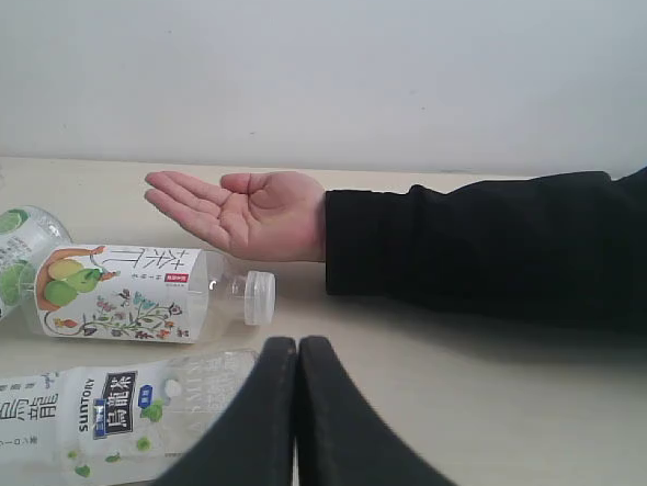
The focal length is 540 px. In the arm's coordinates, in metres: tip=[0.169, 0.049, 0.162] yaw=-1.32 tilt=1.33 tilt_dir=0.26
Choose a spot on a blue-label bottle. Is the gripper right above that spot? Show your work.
Blue-label bottle: pixel (78, 424)
Where the gripper would land: below the picture
Error right in the picture ~ -0.112 m
Error up in the picture ~ 0.092 m
Picture right, in the arm's axes = (cos(yaw), sin(yaw)) = (cos(-1.32), sin(-1.32)) = (0.248, -0.969)
Picture up, in the arm's axes = (-sin(yaw), cos(yaw)) = (0.969, 0.248)
Move = error right * picture right + error up * picture up = -0.112 * (0.248, -0.969) + 0.092 * (0.969, 0.248) = (0.061, 0.131) m
New position = tip + move = (0.169, 0.049) + (0.061, 0.131) = (0.230, 0.180) m
Distance to move = sqrt(0.061**2 + 0.131**2) = 0.145 m
Lined up (within 0.02 m)? 0.145 >= 0.02, so no
